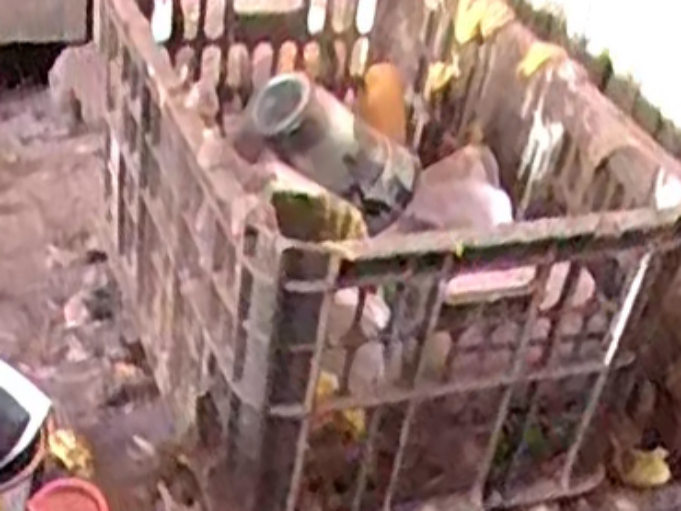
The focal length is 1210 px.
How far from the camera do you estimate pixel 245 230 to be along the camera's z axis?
0.767 metres

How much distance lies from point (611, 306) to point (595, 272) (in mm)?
41

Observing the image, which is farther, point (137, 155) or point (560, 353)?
point (137, 155)

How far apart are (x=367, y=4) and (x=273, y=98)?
34.5 centimetres

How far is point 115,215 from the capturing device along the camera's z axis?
3.846ft

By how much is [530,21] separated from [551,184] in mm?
164

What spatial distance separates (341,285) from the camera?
773 mm

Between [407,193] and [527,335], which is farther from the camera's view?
[407,193]

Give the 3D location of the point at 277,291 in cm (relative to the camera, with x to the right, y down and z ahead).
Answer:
(-4.1, 2.3, 77.9)

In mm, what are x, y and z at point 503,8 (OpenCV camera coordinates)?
(144, -219, 1106)

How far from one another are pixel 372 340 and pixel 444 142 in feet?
1.357

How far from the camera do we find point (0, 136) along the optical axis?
1326 millimetres

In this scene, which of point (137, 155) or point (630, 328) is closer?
point (630, 328)

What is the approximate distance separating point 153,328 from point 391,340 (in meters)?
0.295

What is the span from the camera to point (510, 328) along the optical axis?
855 millimetres

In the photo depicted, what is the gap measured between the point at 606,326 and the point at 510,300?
100 millimetres

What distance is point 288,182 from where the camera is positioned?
95.8cm

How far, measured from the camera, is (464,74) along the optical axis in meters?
1.141

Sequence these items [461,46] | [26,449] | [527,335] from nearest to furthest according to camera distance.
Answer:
1. [26,449]
2. [527,335]
3. [461,46]

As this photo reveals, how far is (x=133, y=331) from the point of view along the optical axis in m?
1.118

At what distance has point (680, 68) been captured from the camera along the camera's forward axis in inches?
39.67

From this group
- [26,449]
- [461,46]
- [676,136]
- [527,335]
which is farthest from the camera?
[461,46]

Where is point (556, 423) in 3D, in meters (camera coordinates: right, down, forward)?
(0.167, 0.131, 0.944)
